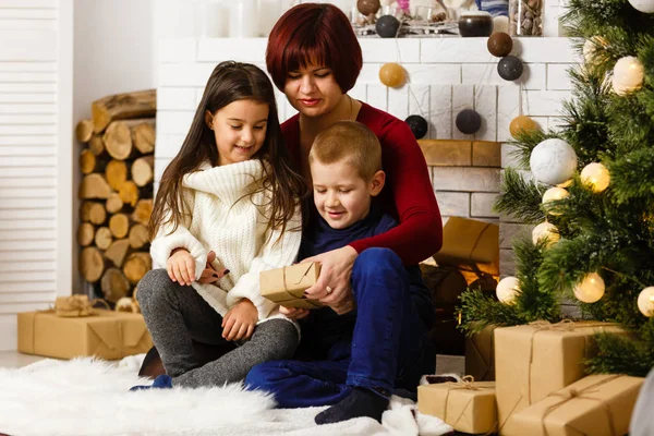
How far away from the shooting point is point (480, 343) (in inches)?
171

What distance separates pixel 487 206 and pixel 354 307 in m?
1.60

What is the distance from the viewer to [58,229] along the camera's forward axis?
235 inches

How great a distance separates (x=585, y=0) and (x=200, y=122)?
1.05 meters

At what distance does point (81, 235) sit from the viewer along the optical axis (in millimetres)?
6290

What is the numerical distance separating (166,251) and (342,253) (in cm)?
47

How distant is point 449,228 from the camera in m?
5.15

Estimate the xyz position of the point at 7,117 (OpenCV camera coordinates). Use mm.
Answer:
(-1105, -348, 5871)

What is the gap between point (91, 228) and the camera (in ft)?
20.5

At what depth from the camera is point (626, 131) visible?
3.34 m

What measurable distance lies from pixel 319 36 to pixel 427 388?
1.00 meters

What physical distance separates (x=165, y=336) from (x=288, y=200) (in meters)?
0.46

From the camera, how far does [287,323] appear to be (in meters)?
3.89

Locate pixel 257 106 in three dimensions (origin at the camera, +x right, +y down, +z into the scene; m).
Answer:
(-0.16, -0.27, 4.04)

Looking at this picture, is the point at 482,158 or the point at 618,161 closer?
the point at 618,161

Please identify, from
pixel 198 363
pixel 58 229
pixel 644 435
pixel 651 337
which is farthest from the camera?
pixel 58 229

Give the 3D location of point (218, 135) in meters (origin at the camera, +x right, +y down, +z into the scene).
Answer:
(-0.26, -0.20, 4.11)

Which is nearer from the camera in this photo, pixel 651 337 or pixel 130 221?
pixel 651 337

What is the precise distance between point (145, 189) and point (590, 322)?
2.91 meters

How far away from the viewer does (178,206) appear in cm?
405

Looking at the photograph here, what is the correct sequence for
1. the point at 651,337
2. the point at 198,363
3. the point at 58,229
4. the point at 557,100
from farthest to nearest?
the point at 58,229 → the point at 557,100 → the point at 198,363 → the point at 651,337

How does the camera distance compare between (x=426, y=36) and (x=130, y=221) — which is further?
(x=130, y=221)

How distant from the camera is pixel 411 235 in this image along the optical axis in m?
3.83
